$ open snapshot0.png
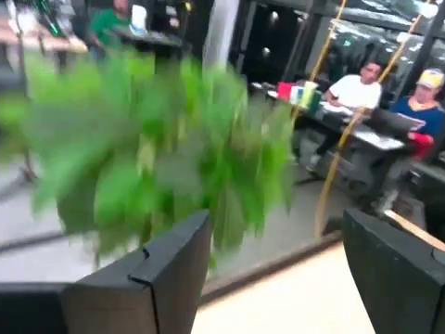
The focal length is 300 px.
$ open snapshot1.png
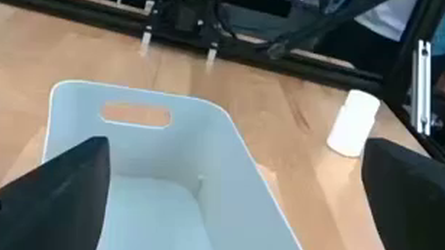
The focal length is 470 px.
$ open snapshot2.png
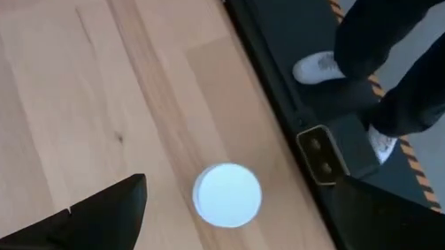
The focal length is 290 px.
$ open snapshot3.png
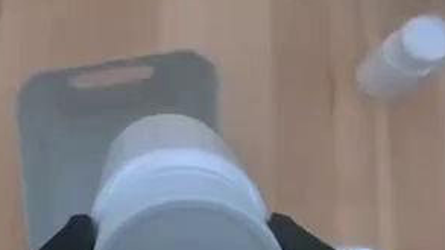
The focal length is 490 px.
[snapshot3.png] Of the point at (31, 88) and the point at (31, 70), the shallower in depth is the point at (31, 88).
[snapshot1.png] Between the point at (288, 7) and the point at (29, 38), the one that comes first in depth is the point at (29, 38).
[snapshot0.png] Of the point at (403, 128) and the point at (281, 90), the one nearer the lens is the point at (403, 128).
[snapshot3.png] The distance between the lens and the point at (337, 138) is 0.4 metres.
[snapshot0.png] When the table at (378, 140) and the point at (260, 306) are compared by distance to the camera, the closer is the point at (260, 306).
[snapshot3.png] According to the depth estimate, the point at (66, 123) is 0.4 metres from the camera.
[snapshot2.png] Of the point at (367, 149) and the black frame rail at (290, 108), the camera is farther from the black frame rail at (290, 108).
